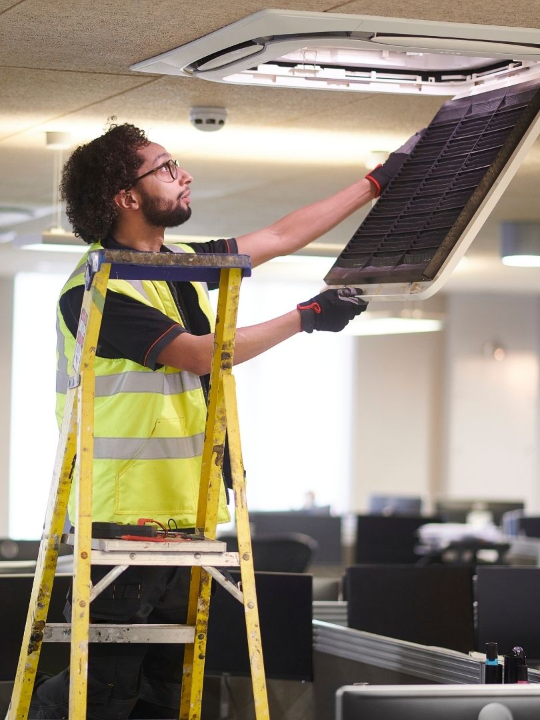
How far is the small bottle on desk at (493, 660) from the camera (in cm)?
482.2
